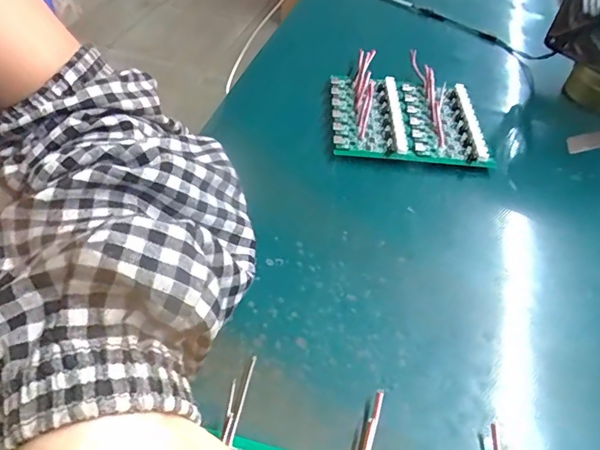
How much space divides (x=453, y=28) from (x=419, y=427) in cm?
42.6

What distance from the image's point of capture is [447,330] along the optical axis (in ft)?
0.914

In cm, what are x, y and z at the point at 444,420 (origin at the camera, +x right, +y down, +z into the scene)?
(7.4, 10.0, 24.7)

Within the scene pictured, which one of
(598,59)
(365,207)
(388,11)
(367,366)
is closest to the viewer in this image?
(367,366)

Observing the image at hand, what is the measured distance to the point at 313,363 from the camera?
261 millimetres

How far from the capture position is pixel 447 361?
10.46 inches

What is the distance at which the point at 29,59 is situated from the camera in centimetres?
23.3

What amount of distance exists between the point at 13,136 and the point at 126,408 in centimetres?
17.8

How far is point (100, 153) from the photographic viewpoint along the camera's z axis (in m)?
0.231

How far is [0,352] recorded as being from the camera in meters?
0.161

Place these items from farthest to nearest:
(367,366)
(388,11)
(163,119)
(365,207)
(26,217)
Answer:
(388,11), (365,207), (163,119), (367,366), (26,217)

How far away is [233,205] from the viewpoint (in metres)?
0.268

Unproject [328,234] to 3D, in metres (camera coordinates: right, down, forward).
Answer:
(0.019, 0.006, 0.319)

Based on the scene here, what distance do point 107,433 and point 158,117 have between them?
19.2 cm

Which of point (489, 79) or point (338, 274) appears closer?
point (338, 274)

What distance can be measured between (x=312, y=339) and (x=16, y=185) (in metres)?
0.181

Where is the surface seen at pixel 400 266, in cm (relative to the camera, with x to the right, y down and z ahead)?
(6.5, 2.7, 30.9)

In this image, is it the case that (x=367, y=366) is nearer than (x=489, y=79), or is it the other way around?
(x=367, y=366)

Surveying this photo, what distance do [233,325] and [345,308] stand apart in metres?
0.065

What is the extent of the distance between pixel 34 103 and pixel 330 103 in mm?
223

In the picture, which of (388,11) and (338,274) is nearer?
(338,274)

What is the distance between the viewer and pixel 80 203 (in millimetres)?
225

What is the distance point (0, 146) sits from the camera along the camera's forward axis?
0.261 m
